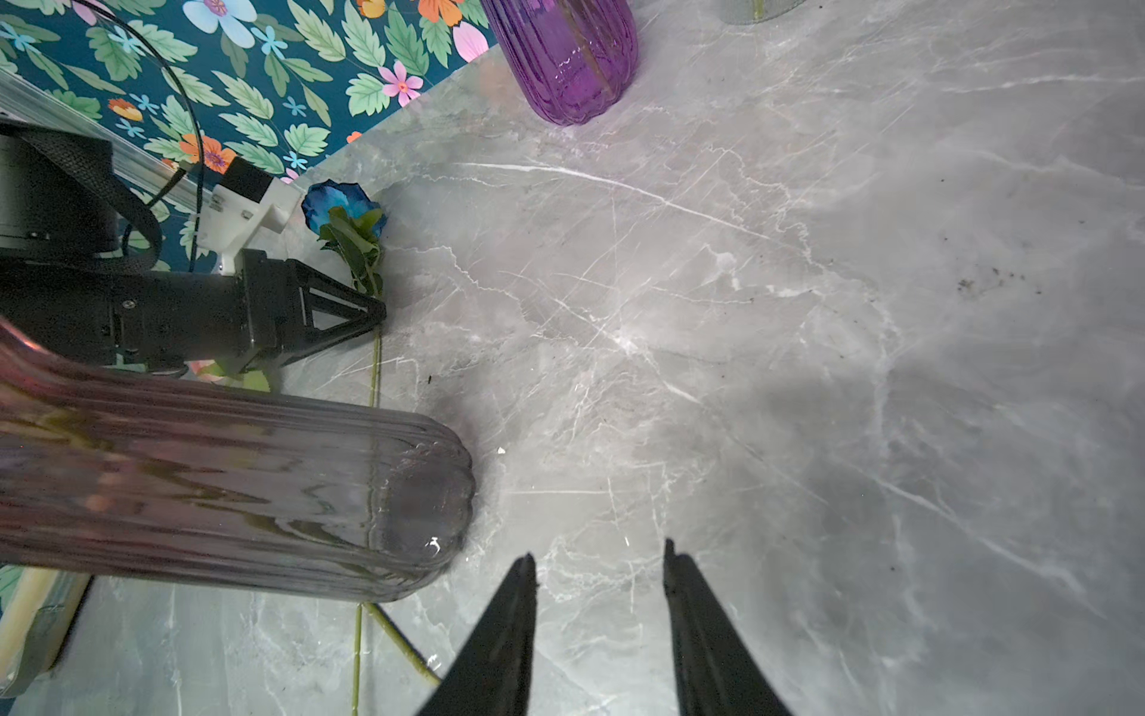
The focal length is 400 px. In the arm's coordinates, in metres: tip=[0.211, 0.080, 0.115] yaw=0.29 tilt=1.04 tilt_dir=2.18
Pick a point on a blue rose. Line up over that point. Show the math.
Blue rose: at (340, 207)
Spot straight below the gripper: (712, 572)
Offset right in the picture ~ -0.311 m
Offset up in the picture ~ 0.304 m
Picture right, in the arm's axes = (cos(yaw), sin(yaw)) = (cos(0.29), sin(0.29)) = (0.958, 0.286)
Picture up, in the arm's axes = (-sin(yaw), cos(yaw)) = (-0.286, 0.958)
Move = offset right * picture right + offset up * picture up = -0.311 * (0.958, 0.286) + 0.304 * (-0.286, 0.958) = (-0.385, 0.202) m
Target = tip + move = (0.211, 0.080) + (-0.385, 0.202) = (-0.174, 0.282) m
Length of the move = sqrt((-0.385)**2 + 0.202**2) = 0.435 m
Lined up to begin with (within 0.02 m)? 0.435 >= 0.02, so no
